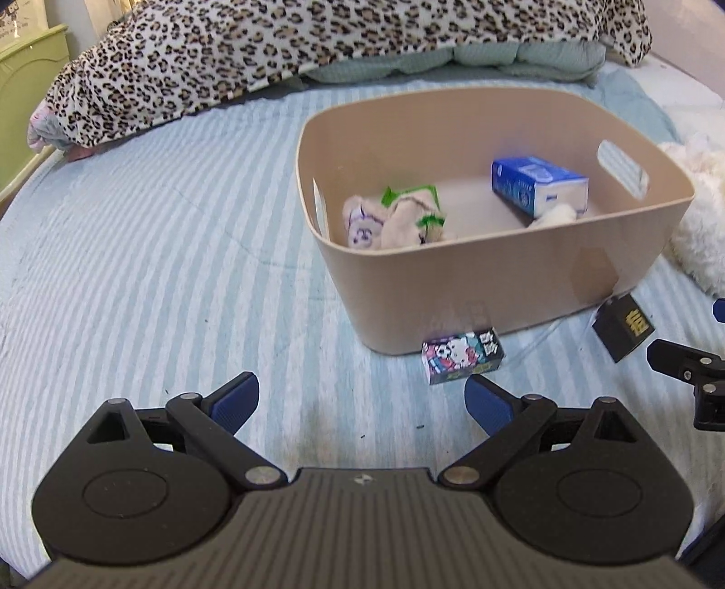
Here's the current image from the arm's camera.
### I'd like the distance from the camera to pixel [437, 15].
Roughly 43.9 cm.

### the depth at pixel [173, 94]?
Roughly 51.7 cm.

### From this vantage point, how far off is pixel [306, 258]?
Roughly 30.2 cm.

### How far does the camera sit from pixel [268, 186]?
Roughly 37.6 cm.

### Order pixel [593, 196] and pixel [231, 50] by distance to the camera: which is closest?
Pixel [593, 196].

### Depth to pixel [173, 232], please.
Roughly 34.2 cm.

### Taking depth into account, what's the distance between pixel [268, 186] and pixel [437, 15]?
Roughly 45.0 cm.

